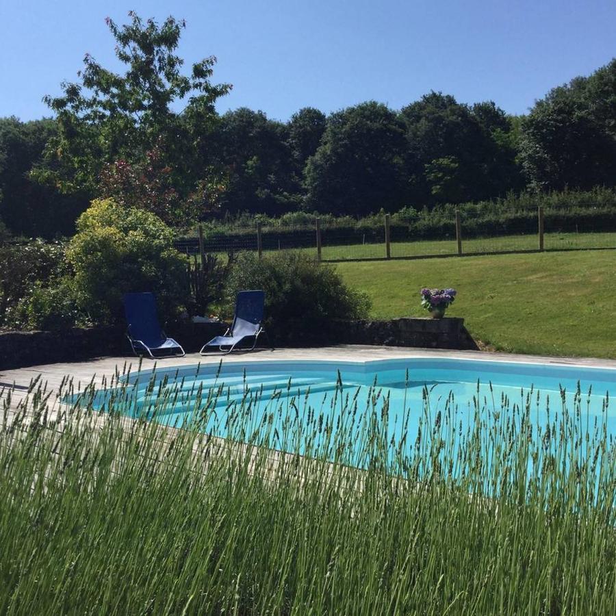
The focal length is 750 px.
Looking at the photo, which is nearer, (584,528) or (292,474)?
(584,528)

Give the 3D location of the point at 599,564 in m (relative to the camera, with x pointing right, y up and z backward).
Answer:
(0.77, -0.67, -1.98)

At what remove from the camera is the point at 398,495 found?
238cm

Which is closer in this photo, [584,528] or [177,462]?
[584,528]

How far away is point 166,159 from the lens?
716 inches

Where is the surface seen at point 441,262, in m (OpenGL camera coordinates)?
(3.17, 1.09, -17.92)

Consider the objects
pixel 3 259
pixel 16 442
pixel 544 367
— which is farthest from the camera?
pixel 3 259

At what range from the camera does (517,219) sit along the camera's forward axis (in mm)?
22172

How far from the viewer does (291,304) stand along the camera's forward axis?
1192 centimetres

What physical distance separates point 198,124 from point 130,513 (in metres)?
17.2

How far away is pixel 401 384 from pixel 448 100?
51492 millimetres

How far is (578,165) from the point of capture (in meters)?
44.2

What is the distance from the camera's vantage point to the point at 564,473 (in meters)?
2.41

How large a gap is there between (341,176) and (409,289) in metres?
36.1

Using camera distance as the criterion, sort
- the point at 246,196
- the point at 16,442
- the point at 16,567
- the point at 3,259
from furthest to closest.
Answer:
the point at 246,196 > the point at 3,259 > the point at 16,442 > the point at 16,567

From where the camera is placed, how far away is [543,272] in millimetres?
15445

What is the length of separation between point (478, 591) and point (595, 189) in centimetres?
3284

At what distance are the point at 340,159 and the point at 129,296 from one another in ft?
137

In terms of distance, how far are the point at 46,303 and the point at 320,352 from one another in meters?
3.92

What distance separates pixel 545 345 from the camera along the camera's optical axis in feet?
35.1

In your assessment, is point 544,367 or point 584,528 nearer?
point 584,528

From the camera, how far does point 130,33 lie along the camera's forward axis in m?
18.0

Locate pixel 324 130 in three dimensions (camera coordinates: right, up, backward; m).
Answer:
(1.26, 13.90, -58.84)
